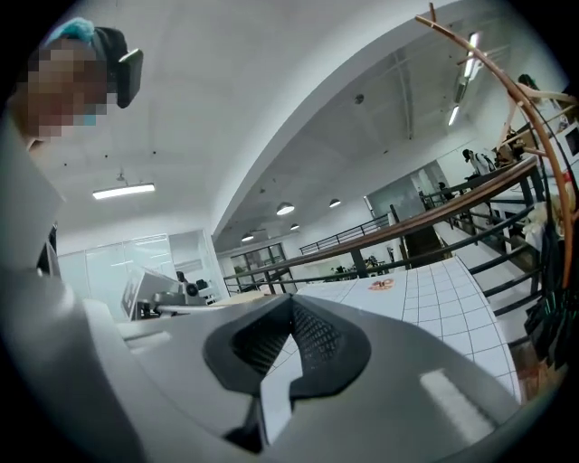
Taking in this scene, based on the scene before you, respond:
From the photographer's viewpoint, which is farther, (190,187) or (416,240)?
(416,240)

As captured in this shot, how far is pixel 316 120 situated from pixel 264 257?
5469mm

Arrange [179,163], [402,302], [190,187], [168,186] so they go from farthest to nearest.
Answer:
[190,187] > [168,186] > [179,163] > [402,302]

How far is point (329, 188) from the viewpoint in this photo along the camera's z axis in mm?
6264

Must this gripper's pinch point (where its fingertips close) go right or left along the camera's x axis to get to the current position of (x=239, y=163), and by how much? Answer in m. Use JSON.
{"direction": "left", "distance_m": 0.753}

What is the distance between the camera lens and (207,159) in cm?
273.3

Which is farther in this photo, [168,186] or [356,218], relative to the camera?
[356,218]

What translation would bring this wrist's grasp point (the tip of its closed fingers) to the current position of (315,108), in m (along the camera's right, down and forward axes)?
(0.217, -1.122, 0.863)

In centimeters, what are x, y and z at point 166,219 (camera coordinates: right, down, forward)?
(-305.8, -22.0, 265.4)

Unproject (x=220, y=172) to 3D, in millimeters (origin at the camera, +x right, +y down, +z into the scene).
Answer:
(-1444, -1135, 2465)

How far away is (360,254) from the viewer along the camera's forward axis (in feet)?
2.849

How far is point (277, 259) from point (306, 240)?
1736 millimetres

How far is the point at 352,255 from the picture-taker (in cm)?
89.3

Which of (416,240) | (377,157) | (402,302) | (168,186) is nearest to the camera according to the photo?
(402,302)

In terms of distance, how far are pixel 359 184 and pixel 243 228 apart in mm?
5551

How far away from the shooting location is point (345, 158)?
4.706 m

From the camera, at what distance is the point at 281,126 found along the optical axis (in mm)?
1090

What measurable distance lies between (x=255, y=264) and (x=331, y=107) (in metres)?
6.086

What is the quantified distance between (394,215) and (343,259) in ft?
9.686

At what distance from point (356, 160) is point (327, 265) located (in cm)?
492.5

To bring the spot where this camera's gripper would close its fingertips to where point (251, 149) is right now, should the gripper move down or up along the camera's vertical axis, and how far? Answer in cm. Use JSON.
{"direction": "up", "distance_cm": 103.2}

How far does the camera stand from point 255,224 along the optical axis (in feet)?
19.968

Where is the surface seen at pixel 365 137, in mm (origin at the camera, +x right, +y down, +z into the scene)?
(2446, -3011, 3673)

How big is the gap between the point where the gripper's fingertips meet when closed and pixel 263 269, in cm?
173.5

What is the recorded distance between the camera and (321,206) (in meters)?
6.642

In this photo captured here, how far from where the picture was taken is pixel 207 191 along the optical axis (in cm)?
329.8
